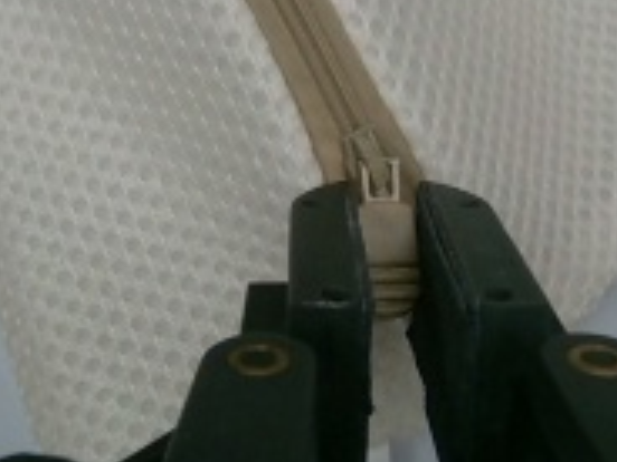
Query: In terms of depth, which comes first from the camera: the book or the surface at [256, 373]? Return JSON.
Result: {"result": null}
